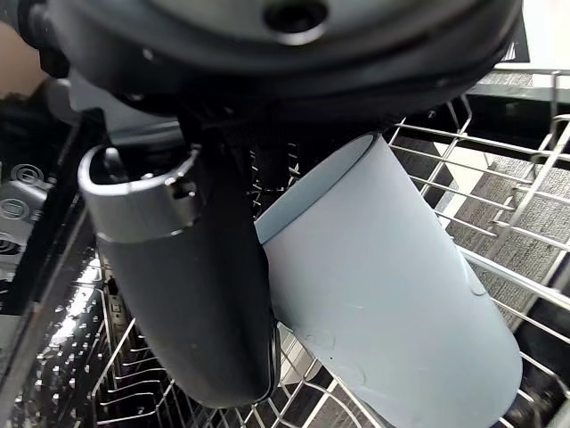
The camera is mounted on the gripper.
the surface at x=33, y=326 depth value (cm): 19.2
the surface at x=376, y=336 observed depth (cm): 8.6
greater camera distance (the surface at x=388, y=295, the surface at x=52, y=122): surface at x=52, y=122
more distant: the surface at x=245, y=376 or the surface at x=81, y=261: surface at x=81, y=261
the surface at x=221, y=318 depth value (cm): 6.7
